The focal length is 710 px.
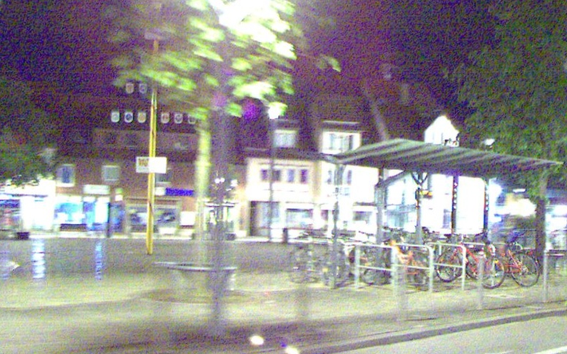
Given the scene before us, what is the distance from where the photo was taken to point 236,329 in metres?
8.47

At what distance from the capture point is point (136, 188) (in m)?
55.6

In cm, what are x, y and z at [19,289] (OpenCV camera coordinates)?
(-436, 179, 1166)

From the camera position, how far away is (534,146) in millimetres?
18195

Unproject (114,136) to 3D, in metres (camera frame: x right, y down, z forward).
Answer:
(-13.25, -3.00, 56.02)

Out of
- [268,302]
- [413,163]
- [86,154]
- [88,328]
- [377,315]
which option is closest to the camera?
[88,328]

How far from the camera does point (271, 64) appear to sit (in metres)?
11.7

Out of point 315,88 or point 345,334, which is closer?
point 345,334

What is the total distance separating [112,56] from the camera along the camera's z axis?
11472mm

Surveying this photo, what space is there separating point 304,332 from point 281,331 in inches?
10.7

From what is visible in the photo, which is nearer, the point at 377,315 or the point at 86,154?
the point at 377,315

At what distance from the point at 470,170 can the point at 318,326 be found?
8.33 m

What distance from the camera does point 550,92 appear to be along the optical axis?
17.6 m

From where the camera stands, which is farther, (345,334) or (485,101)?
(485,101)

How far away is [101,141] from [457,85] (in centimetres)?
4052

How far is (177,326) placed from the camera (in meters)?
8.56

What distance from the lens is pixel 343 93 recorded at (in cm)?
6223

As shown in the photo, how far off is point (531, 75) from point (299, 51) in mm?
8568

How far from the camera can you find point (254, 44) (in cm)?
1144

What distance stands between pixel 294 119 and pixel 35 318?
51.8 metres

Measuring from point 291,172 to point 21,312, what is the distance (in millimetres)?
50506

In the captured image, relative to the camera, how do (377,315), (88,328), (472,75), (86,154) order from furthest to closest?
1. (86,154)
2. (472,75)
3. (377,315)
4. (88,328)

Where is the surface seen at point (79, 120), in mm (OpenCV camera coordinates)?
(-16248, -4273, 56582)
